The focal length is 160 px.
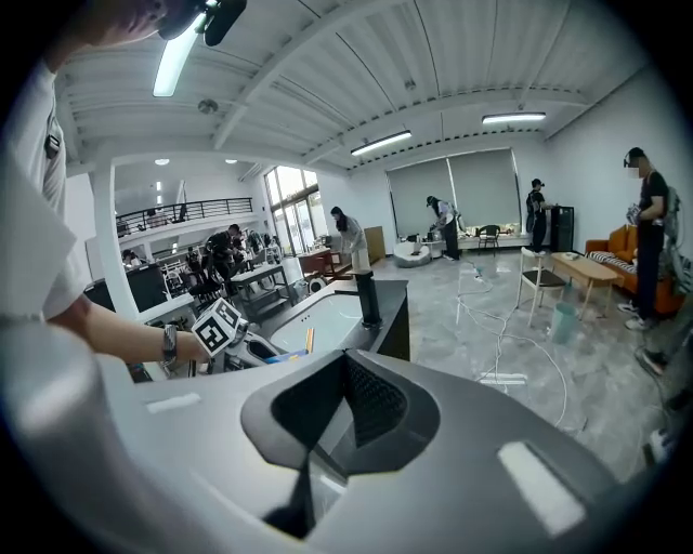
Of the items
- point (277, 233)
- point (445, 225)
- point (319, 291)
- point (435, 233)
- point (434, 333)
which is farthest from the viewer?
point (277, 233)

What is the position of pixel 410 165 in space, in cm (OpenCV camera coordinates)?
(181.5, -303.3, 399.6)

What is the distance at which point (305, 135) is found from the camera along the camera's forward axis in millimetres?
2438

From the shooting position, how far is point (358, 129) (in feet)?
8.056

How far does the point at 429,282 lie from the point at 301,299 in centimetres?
230.6

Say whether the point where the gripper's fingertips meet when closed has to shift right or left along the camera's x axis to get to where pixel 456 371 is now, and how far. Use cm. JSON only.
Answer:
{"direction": "right", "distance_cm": 83.8}

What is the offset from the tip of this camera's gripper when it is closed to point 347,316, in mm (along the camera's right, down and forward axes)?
(8, 137, 577)

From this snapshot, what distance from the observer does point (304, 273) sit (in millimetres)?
3310

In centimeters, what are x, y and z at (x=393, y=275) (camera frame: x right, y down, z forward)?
(100.6, 7.3, 344.9)

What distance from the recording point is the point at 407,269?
11.639 feet

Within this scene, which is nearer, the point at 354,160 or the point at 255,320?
the point at 255,320

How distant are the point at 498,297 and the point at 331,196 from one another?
5.215 metres

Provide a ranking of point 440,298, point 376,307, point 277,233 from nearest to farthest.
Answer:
point 376,307, point 440,298, point 277,233

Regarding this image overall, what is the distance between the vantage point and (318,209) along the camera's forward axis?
196.93 inches

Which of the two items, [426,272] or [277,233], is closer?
[426,272]

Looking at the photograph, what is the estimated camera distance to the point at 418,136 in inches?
118.15

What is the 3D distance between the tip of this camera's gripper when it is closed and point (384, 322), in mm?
467

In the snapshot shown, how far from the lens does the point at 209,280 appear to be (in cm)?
242.6

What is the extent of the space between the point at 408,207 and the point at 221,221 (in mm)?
6604

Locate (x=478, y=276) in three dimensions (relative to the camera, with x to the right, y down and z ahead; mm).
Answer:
(2253, 78, 2381)

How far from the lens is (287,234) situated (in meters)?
5.235

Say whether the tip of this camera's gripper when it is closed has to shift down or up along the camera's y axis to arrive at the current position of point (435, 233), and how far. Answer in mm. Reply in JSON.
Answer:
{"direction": "up", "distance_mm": 1091}

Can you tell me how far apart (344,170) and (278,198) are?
2323 millimetres

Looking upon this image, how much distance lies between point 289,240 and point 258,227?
1363mm

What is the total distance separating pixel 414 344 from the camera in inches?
56.05

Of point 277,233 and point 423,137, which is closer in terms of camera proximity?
point 423,137

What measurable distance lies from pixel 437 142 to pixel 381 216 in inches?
103.15
